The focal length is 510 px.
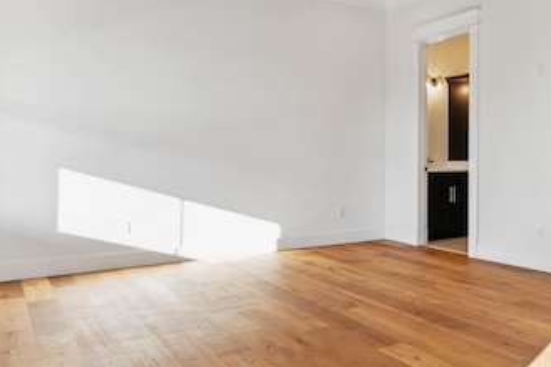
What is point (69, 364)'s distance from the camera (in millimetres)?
2603

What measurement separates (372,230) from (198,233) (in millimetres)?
2161

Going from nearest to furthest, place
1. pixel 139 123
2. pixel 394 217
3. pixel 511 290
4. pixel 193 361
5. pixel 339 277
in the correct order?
pixel 193 361 < pixel 511 290 < pixel 339 277 < pixel 139 123 < pixel 394 217

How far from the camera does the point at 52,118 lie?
4684 mm

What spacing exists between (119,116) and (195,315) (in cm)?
231

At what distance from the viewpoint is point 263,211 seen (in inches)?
218

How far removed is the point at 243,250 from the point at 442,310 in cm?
268

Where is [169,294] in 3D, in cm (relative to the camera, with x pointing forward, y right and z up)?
(391, -74, -81)

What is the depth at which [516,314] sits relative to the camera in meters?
2.94

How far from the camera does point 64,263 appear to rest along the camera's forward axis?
473cm

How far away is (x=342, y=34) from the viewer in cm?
601

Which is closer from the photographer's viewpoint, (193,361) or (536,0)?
(193,361)

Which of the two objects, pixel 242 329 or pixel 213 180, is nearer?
pixel 242 329

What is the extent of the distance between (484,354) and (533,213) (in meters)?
2.41

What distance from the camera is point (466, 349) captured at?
95.1 inches

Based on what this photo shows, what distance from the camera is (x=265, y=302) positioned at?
3.54 m

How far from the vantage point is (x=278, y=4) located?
563 cm

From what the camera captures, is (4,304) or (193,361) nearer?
(193,361)

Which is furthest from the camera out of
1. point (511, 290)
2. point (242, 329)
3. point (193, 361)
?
point (511, 290)

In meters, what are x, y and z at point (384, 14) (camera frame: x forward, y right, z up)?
(6.27, 1.38, 2.12)

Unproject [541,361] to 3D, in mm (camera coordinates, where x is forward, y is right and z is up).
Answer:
(2197, 1257, -844)

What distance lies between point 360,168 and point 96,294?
328 centimetres

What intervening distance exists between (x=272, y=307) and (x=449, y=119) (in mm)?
5362
